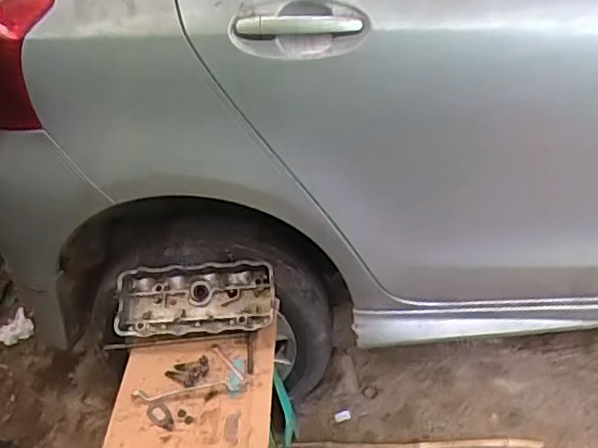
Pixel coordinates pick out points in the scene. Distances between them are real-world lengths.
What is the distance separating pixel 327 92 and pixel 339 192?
19.7 cm

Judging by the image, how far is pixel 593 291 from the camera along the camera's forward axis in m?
1.27

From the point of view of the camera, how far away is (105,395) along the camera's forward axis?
1.63 m

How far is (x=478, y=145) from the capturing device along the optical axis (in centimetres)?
120.4

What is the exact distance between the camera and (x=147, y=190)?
111.9 centimetres

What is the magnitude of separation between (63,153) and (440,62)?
2.285 feet

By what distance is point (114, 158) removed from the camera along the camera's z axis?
107.0cm

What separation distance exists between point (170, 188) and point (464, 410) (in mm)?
971

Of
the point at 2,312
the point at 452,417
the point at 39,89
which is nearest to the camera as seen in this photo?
the point at 39,89

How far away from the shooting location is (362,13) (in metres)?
0.98

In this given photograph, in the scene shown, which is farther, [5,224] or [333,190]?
[5,224]

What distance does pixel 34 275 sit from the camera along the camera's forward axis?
4.289ft

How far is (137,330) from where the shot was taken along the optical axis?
3.944 ft

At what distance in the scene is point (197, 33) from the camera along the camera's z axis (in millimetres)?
1016

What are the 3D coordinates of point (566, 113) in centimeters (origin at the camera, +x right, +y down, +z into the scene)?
(52.3, -21.8, 118.9)

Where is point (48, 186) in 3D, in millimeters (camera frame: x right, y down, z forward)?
(-485, -72, 1174)

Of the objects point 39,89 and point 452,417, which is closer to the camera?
point 39,89

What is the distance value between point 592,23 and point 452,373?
96.2cm

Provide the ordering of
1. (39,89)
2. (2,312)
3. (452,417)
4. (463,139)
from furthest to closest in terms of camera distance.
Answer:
(2,312), (452,417), (463,139), (39,89)

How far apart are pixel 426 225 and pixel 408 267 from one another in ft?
0.31

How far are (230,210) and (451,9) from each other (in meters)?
0.63

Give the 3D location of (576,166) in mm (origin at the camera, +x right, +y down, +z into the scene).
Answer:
(576, -120, 1258)

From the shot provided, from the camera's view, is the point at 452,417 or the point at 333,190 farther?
the point at 452,417
